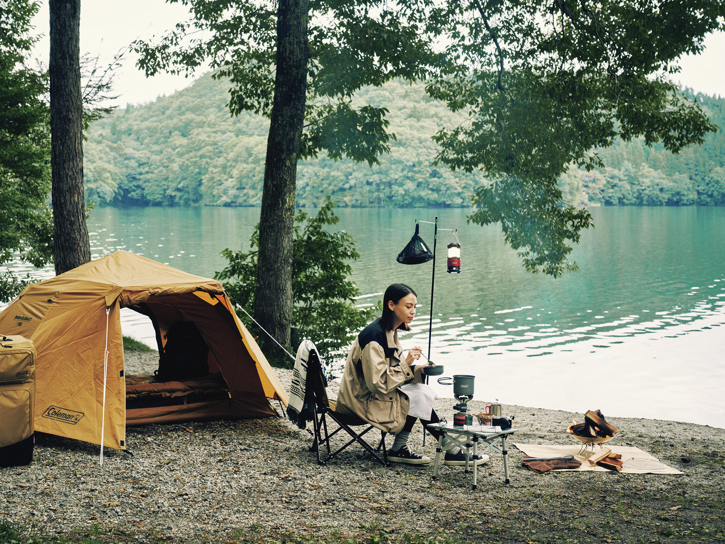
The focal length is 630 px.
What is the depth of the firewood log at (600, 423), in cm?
538.3
